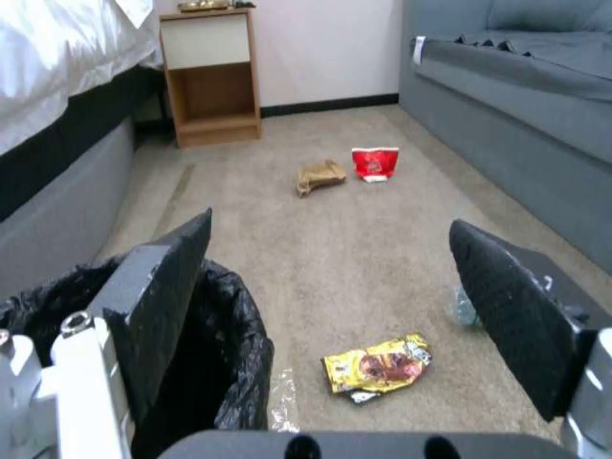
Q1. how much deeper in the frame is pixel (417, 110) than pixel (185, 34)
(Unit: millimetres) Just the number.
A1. 263

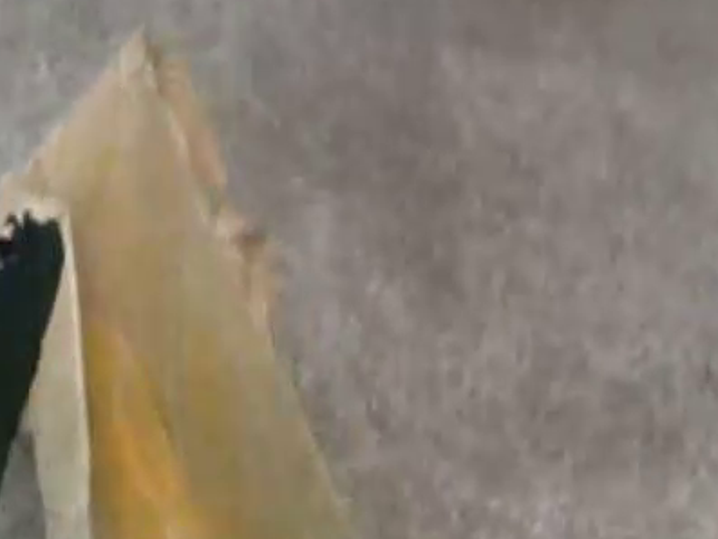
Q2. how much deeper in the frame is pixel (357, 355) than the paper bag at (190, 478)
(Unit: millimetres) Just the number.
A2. 84

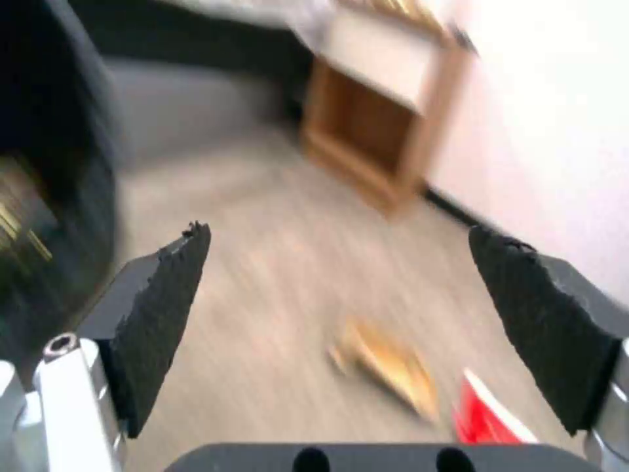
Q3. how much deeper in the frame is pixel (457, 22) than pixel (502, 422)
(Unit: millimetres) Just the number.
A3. 641

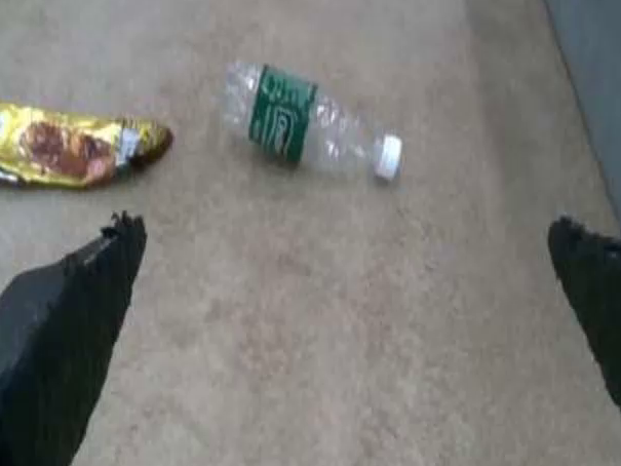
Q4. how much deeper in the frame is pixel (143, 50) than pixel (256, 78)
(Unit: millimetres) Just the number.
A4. 131

